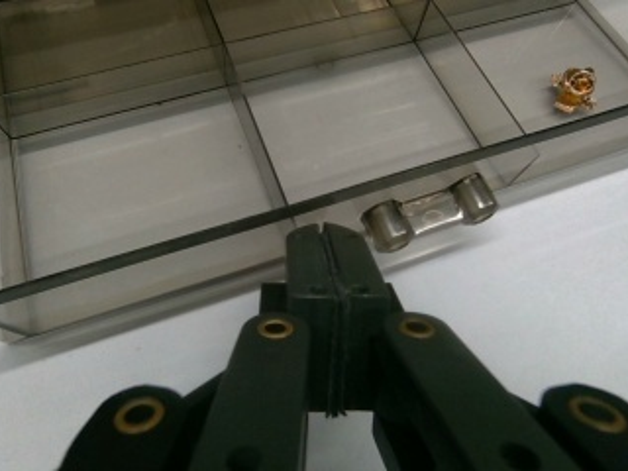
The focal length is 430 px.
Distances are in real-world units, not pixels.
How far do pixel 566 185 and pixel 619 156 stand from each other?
2.4 cm

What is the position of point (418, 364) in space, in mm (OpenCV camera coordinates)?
(15, 18, 62)

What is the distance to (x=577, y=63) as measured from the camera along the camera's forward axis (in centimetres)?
16.8

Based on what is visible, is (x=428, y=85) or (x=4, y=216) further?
(x=428, y=85)

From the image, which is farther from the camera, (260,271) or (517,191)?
(517,191)

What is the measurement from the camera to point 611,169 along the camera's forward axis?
148 millimetres

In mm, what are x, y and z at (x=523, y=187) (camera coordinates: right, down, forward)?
(66, -15, 141)

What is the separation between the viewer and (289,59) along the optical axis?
156mm

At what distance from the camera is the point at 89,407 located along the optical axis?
0.101 meters

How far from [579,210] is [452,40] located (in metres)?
0.079

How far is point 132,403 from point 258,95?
0.119 metres

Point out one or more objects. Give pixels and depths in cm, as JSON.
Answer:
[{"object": "rose charm", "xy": [574, 87], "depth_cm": 15.5}, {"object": "drawer handle", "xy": [430, 210], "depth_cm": 10.1}]

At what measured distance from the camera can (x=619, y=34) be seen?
17.7 cm

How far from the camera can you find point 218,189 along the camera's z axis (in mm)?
131

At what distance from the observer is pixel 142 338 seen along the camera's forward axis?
0.109 m

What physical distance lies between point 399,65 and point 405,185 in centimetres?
8.6

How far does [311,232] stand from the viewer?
9.4 cm

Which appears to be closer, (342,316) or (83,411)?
(342,316)
